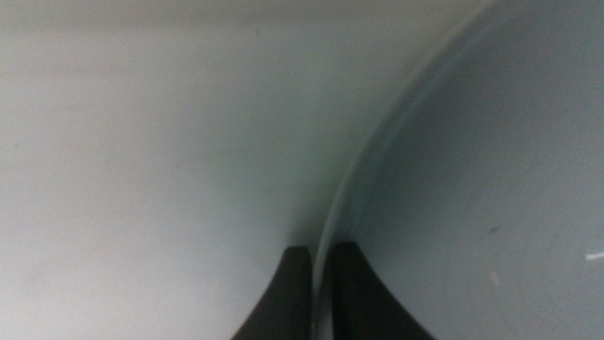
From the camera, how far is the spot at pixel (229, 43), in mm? 100 mm
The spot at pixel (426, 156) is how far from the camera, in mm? 116 mm
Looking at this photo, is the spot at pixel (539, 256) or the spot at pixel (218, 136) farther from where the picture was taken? The spot at pixel (539, 256)
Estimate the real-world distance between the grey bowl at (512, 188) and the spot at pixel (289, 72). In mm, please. 64 mm
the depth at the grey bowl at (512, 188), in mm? 121 mm
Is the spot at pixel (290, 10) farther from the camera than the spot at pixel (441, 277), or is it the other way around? The spot at pixel (441, 277)
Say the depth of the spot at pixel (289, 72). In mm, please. 104 mm
